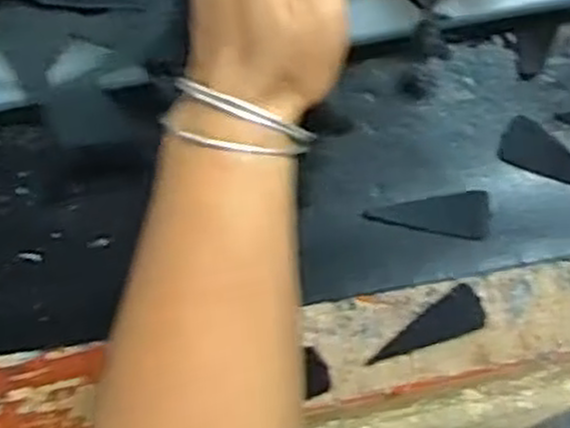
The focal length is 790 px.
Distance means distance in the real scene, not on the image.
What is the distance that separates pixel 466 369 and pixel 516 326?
0.037 metres

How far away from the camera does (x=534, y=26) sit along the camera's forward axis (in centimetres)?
42.9

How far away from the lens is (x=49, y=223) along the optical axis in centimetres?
49.8

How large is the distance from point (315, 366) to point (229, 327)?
0.113m

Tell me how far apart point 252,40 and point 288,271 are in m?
0.105

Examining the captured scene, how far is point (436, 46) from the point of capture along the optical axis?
0.392 metres

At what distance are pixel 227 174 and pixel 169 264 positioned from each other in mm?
46

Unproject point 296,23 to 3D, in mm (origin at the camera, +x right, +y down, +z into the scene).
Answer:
(7, -80, 336)

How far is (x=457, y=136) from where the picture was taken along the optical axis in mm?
442

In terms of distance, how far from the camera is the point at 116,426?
346 millimetres

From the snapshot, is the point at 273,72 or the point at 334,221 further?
the point at 334,221

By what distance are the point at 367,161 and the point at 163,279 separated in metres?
0.148

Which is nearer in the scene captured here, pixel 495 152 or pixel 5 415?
pixel 495 152

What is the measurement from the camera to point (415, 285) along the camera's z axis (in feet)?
1.441

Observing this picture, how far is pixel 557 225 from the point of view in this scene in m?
0.417

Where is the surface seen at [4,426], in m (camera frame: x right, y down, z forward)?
(-0.149, 0.118, 0.488)

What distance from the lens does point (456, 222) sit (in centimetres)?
43.9

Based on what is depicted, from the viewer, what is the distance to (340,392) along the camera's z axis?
1.469ft

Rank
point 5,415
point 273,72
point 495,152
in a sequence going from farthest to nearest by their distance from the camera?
1. point 5,415
2. point 495,152
3. point 273,72

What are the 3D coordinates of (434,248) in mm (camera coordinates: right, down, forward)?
(86, 19, 440)

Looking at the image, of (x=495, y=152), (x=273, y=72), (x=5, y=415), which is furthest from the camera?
(x=5, y=415)

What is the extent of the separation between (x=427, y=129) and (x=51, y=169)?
0.218m
